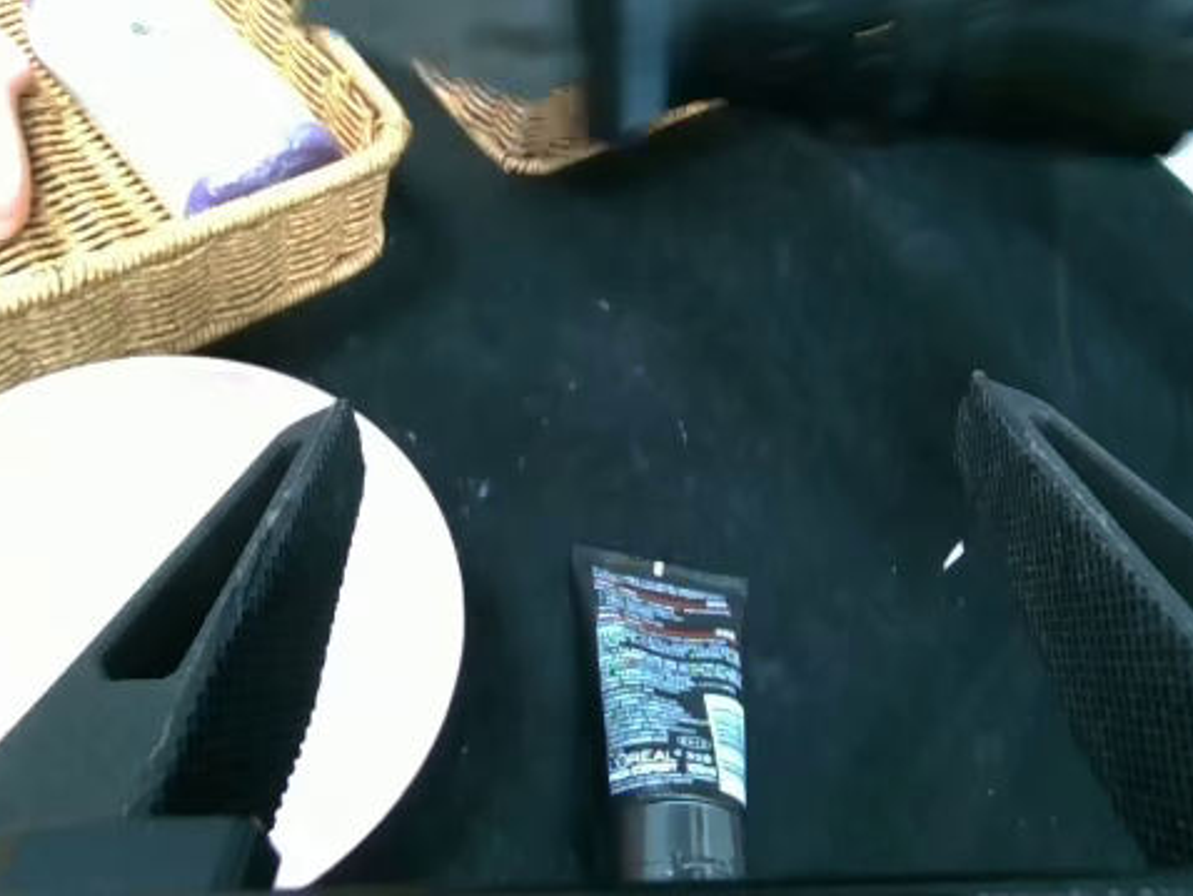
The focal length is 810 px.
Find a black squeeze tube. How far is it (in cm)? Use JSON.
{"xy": [662, 710], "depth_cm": 27.2}
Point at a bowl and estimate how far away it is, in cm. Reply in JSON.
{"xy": [31, 552], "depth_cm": 23.4}
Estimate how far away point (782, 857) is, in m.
0.289
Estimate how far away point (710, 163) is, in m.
0.460
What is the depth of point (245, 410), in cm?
24.1
